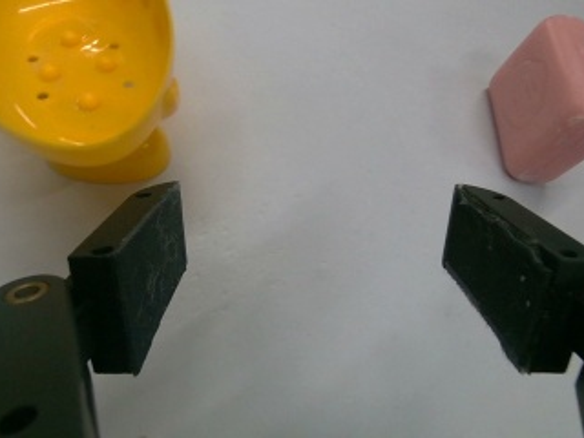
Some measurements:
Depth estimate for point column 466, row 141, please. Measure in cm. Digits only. 22.2
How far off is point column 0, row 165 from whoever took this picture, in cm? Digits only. 15.5
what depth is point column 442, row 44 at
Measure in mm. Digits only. 263
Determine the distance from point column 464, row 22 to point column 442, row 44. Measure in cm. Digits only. 3.7
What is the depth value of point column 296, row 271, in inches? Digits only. 6.4
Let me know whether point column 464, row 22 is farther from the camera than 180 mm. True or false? True
